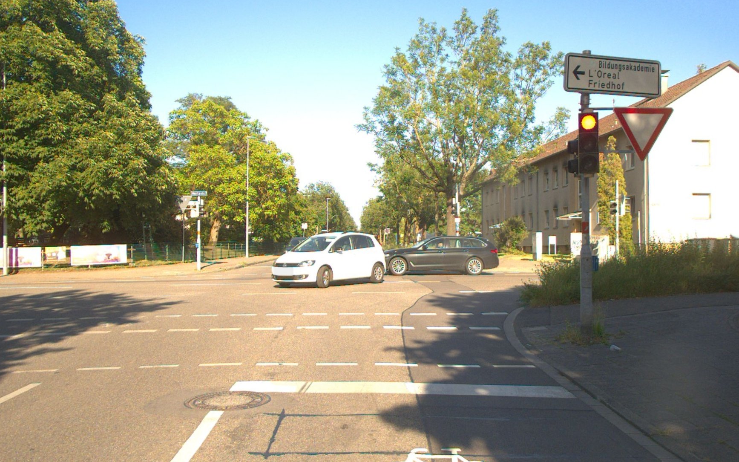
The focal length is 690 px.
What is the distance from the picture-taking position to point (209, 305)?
15.1m

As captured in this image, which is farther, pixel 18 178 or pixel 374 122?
pixel 374 122

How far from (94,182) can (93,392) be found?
77.6 feet

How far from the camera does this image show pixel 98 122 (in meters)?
32.5

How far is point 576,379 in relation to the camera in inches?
292

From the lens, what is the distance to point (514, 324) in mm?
11755

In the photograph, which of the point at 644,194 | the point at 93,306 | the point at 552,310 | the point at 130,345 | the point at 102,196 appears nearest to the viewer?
the point at 130,345

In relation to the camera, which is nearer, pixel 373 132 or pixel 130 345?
pixel 130 345

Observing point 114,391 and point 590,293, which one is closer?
point 114,391

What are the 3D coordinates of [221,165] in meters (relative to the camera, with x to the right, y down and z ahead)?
(-10.90, -4.59, 50.88)

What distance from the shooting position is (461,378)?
7.42m

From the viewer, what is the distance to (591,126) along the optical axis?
170ft

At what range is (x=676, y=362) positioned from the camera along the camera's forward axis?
7.78 metres

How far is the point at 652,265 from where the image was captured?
14.4m

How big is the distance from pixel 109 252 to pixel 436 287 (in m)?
18.1

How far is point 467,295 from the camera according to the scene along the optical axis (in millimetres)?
17254

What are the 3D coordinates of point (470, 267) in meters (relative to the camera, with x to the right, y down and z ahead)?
(3.92, 1.33, 26.46)

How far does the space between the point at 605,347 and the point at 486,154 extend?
27988 millimetres

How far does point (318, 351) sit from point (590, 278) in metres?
7.32

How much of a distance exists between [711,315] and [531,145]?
31.8 meters

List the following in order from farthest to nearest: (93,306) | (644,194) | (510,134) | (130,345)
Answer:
(510,134), (644,194), (93,306), (130,345)

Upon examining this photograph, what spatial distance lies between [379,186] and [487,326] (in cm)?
6293

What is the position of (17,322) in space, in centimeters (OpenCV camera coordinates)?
(-657, 163, 1295)
